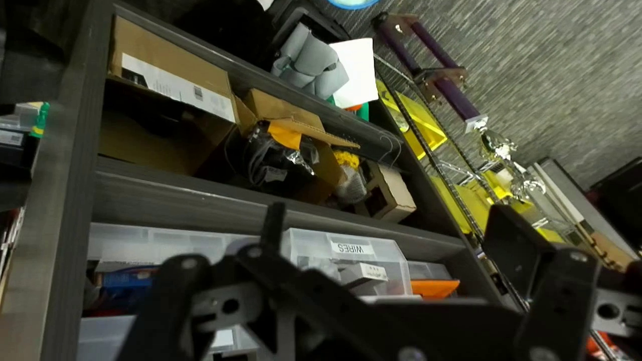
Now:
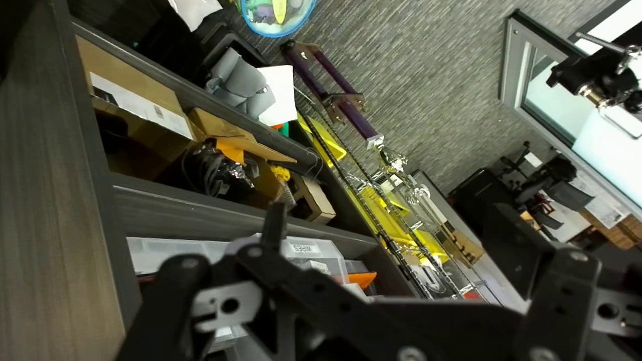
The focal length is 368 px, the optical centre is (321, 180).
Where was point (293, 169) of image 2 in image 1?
[364, 155]
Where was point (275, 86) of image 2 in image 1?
[351, 63]
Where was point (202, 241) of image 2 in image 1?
[224, 234]
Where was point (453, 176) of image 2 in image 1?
[598, 165]
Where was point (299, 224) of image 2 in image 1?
[351, 221]
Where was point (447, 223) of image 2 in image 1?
[584, 223]
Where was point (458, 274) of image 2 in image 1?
hidden
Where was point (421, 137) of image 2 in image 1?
[551, 118]
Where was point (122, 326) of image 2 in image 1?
[36, 339]
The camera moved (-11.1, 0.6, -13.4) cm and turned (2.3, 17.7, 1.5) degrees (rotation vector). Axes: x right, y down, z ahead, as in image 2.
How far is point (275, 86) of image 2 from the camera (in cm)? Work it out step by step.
Same point in image 1: (351, 63)
Lens distortion: small
With the camera's turn undone = (351, 63) rotated by (-2.3, -17.7, -1.5) degrees = (233, 77)
Parallax in x = 233 − 275 = -42 px
Pixels from centre = 233 − 321 = -88 px
Depth = (focal length × move right − pixels from centre × move ahead) / parallax = (368 × (-11.1) − (-88) × (-13.4)) / (-42) = (-4084.8 − 1179.2) / (-42) = -5264 / (-42) = 125.3 cm
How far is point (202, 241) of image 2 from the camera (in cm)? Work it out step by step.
Same point in image 1: (224, 234)
Lens distortion: small
With the camera's turn undone = (224, 234) rotated by (-2.3, -17.7, -1.5) degrees = (88, 263)
Parallax in x = 88 − 202 = -114 px
Pixels from centre = 88 − 321 = -233 px
Depth = (focal length × move right − pixels from centre × move ahead) / parallax = (368 × (-11.1) − (-233) × (-13.4)) / (-114) = (-4084.8 − 3122.2) / (-114) = -7207 / (-114) = 63.2 cm
